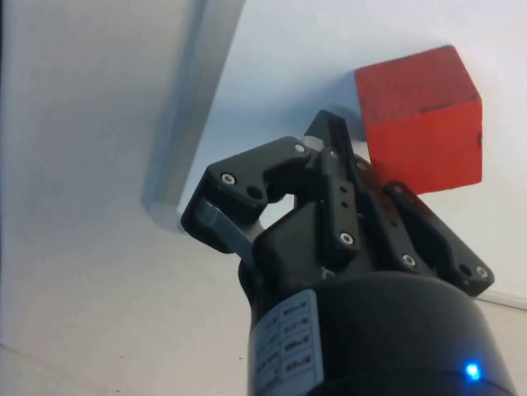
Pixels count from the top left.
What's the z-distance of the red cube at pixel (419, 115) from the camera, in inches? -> 8.6 inches or so.
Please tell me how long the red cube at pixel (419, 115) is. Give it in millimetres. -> About 72 millimetres, I think.
